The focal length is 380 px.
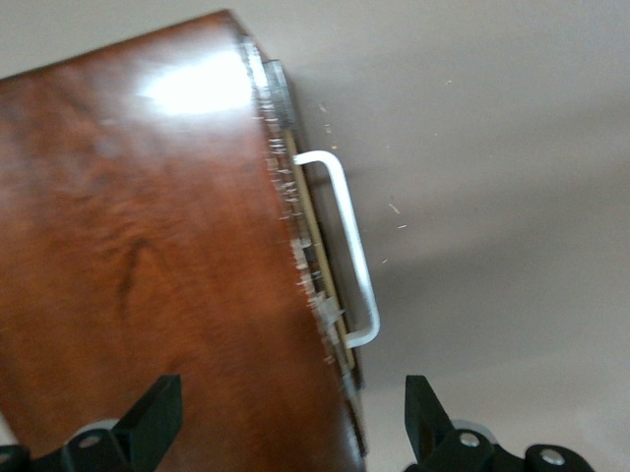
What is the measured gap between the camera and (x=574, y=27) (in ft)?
1.290

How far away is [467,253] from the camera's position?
1.512ft

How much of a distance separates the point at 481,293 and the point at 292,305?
0.309 m

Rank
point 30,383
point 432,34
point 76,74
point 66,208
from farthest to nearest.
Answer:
point 432,34
point 30,383
point 66,208
point 76,74

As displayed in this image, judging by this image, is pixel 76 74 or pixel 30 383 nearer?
pixel 76 74

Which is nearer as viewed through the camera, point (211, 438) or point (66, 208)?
point (66, 208)

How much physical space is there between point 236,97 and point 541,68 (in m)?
0.353

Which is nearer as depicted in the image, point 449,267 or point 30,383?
point 30,383

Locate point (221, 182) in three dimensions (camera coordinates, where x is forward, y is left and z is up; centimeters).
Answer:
(23.8, 6.0, 3.6)

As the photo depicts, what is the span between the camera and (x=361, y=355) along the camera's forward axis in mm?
501

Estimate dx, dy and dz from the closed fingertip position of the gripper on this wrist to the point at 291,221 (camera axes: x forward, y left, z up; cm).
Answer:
(8.5, 0.7, 7.4)

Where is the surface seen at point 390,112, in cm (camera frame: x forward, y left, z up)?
(42.1, -8.0, 14.1)

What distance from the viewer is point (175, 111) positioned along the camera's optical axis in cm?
22.8

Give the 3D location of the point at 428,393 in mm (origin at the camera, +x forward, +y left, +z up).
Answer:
(130, -38, -53)

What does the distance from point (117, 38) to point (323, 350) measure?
1.305 ft

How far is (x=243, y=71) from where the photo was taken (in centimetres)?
22.2

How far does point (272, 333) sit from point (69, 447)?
16.5 cm

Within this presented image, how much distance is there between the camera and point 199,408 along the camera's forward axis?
0.929 ft

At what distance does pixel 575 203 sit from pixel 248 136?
1.317 ft

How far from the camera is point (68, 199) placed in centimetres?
24.3

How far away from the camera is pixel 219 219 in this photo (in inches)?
9.63

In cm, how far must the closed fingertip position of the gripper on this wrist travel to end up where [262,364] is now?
11.4

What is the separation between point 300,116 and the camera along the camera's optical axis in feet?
1.394

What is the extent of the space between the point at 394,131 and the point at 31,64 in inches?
16.13

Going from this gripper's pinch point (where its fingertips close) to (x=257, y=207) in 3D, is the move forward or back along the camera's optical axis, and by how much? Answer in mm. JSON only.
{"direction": "forward", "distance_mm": 78}

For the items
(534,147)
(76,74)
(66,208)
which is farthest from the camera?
(534,147)

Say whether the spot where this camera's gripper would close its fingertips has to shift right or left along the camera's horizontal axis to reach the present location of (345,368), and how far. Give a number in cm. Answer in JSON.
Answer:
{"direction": "right", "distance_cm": 3.1}
